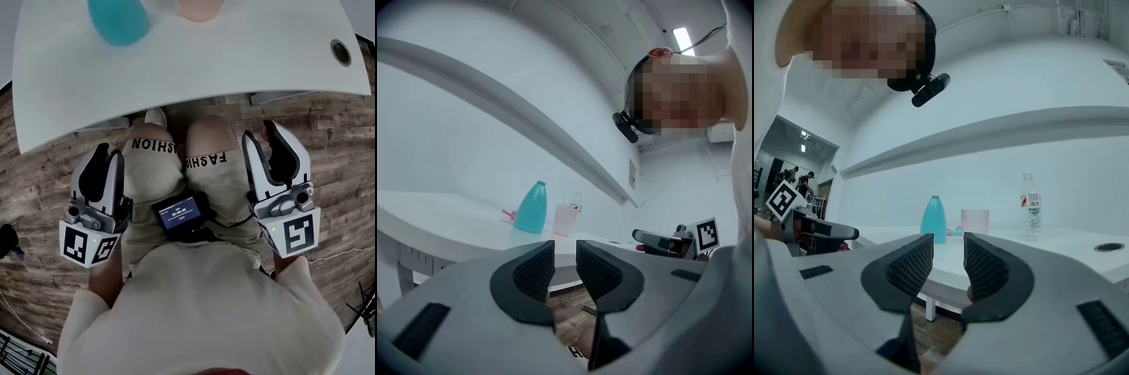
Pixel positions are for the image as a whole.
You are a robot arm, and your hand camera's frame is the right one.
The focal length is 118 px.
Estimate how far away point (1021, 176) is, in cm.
70.7
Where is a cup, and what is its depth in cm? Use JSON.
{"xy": [975, 219], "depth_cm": 27.9}
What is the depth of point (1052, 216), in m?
0.54
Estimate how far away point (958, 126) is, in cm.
89.6
